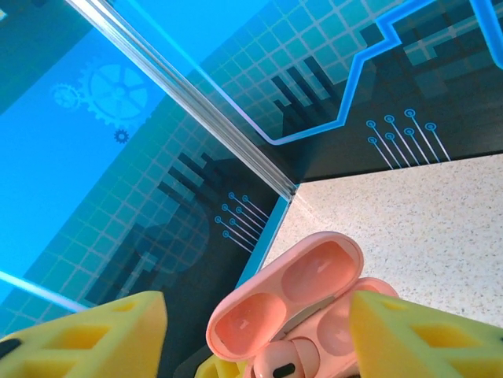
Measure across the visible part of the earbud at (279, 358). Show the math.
True span: about 2.2 cm
Edge pixels: (255, 358), (319, 358)
Span in pixels = 319 - 255 = 64 px
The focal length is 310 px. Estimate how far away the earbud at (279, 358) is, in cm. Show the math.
Depth = focal length * true span / span in pixels = 310 * 2.2 / 64 = 10.7 cm
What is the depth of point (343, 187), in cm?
71.9
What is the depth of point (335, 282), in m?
0.10
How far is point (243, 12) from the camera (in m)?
0.51
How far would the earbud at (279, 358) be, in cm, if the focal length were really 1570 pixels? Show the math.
Depth = focal length * true span / span in pixels = 1570 * 2.2 / 64 = 54.0 cm
